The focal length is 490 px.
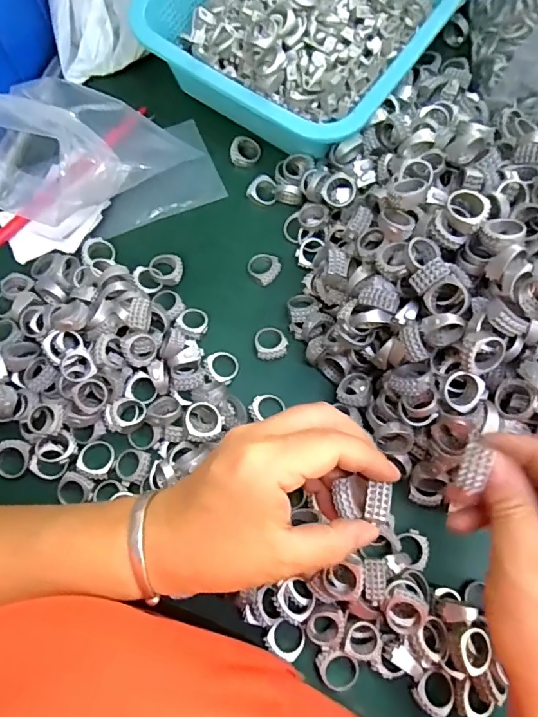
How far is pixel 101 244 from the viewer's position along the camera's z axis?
0.374 m

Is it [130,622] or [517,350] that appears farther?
[517,350]

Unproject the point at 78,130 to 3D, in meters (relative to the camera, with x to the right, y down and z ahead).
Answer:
(-0.124, -0.148, 0.320)

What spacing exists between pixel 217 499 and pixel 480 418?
0.509 feet

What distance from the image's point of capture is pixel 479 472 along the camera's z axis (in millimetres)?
224

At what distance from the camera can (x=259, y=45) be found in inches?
12.94

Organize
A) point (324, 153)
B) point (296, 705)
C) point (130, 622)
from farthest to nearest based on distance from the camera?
point (324, 153) → point (296, 705) → point (130, 622)

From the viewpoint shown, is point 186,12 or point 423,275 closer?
point 423,275

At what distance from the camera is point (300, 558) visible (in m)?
0.224

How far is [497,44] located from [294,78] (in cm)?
19.5

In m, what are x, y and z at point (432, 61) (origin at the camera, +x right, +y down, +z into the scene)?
(0.141, -0.255, 0.422)

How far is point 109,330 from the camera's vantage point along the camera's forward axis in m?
0.330

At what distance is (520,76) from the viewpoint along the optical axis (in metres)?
0.389

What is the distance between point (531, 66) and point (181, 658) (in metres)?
0.468

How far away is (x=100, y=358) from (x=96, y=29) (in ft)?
0.867

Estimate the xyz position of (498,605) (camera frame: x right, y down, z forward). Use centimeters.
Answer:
(9.8, 10.6, 21.1)

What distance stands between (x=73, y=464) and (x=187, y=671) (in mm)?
164

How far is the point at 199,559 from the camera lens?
221 millimetres

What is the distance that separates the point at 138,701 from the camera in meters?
0.184

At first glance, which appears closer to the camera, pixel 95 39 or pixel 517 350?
pixel 517 350

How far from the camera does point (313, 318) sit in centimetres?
35.0

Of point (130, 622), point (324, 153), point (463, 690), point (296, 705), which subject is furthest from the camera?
point (324, 153)

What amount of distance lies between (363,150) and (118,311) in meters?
0.217
